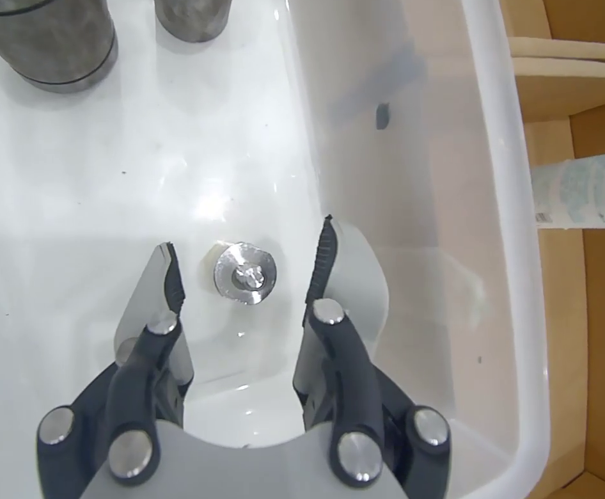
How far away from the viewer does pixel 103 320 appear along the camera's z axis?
138 mm

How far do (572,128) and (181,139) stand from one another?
291mm

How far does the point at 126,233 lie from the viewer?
0.14m

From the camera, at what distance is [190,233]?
152 millimetres

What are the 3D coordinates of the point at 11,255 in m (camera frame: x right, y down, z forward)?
(-0.135, 0.003, 0.121)

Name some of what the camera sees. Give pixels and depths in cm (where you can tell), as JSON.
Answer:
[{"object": "clear plastic bin", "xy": [435, 237]}, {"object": "large steel bushing", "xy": [18, 1], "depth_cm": 7.3}, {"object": "small round metal fastener", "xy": [245, 275], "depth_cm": 11.6}]

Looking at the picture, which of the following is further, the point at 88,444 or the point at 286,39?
the point at 286,39

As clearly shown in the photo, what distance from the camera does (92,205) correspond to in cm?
13.4

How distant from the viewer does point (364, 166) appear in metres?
0.14

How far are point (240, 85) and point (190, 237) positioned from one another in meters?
0.09

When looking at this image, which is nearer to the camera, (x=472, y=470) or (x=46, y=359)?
(x=472, y=470)

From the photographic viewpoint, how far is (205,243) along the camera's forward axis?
155 millimetres

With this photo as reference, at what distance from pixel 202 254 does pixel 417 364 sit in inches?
4.48

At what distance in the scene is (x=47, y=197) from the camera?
0.13 m

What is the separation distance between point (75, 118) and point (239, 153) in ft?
0.27

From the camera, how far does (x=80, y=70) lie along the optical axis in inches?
4.59

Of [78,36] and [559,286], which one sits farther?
[559,286]

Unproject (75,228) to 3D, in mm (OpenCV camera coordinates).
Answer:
(-109, -10, 132)
